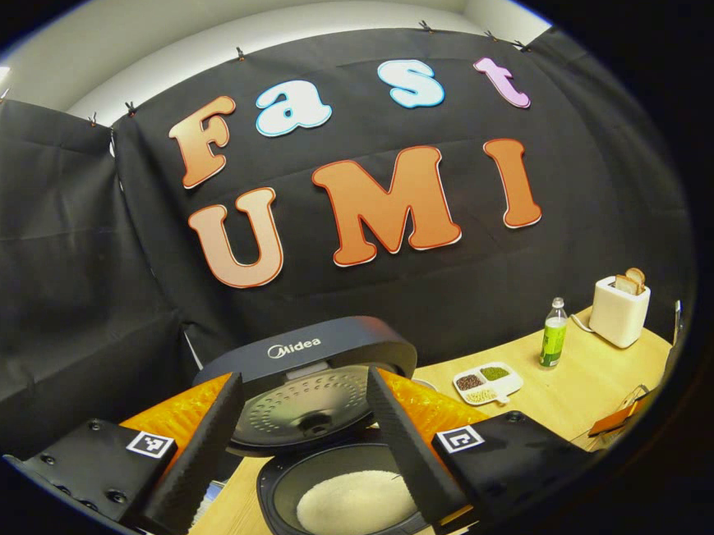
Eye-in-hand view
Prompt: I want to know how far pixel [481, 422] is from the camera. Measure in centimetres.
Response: 7.9 cm.

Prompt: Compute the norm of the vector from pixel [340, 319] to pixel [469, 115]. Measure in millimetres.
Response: 812 mm.

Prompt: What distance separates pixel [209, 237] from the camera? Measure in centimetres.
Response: 76.8 cm.

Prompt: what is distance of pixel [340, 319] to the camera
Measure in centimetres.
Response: 21.3 cm.

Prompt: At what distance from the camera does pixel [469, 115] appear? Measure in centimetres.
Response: 63.7 cm.

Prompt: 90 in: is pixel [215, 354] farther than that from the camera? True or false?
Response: False.

